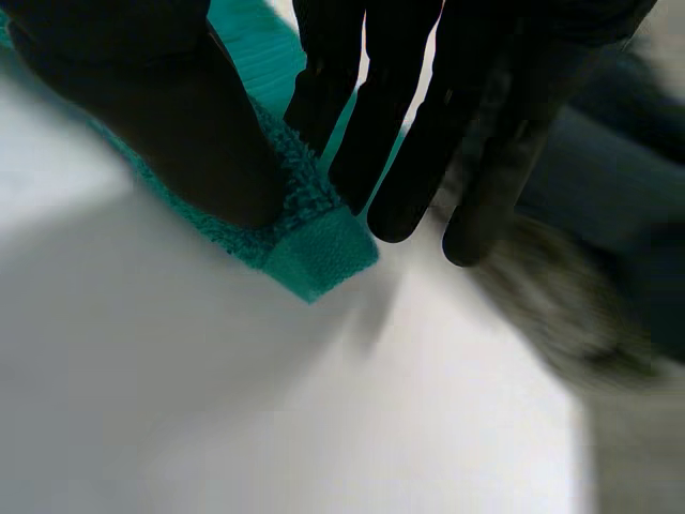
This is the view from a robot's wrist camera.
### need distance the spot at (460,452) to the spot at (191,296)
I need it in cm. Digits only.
12.9

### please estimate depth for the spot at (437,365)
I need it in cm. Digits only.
19.7

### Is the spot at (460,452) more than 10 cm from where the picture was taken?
yep

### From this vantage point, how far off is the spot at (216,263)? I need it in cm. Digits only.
15.0

